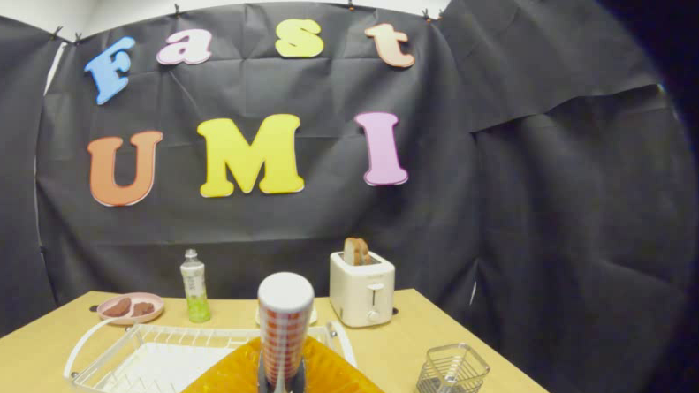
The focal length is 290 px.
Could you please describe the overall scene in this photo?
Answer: A wooden-coloured table stands in front of a black cloth backdrop decorated with large colourful letters. Various kitchen items are set out on the table, including a white rack, a bottle, a wire basket and a small appliance. An orange gripper reaches in from the bottom, with a patterned, white-topped object in front of it.
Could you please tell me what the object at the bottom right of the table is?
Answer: A small metal wire basket.
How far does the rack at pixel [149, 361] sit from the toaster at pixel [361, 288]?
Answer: About 49 centimeters.
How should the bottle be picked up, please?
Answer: Gently around its middle, keeping it upright.
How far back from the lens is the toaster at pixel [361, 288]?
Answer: About 61 centimeters.
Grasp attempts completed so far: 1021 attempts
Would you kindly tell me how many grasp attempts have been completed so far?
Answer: So far, 1021 grasp attempts have been completed.
